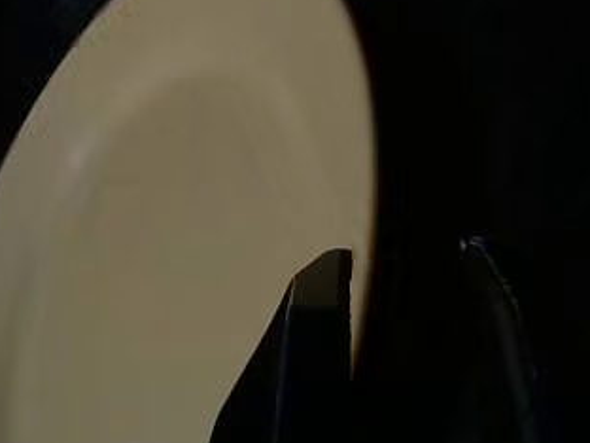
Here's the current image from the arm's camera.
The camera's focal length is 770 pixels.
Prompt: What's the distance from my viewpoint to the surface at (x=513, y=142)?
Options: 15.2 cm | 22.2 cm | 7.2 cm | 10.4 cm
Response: 15.2 cm

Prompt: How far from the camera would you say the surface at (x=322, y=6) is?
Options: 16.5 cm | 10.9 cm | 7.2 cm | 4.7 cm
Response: 16.5 cm

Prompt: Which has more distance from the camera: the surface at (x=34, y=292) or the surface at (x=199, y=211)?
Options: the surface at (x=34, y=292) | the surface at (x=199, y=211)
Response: the surface at (x=34, y=292)

